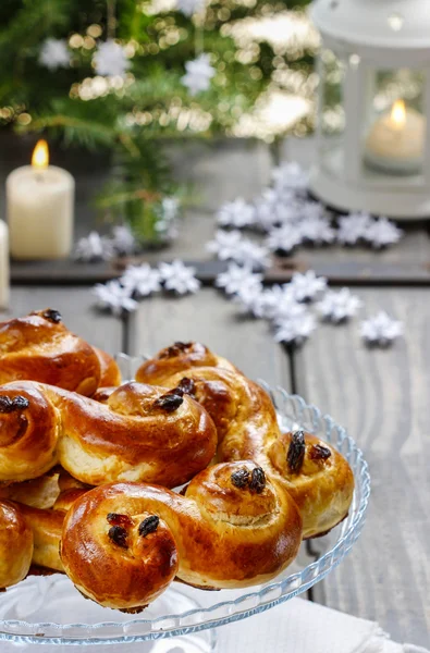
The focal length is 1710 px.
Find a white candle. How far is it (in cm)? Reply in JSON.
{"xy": [40, 209], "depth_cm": 129.0}
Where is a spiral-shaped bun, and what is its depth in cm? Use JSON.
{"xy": [179, 536], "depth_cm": 83.1}
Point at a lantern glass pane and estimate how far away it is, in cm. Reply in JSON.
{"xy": [331, 108], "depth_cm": 138.4}
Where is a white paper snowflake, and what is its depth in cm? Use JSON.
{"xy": [339, 305], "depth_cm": 123.1}
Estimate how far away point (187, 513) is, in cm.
83.5
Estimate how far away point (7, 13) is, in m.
1.48
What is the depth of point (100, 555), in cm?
81.5
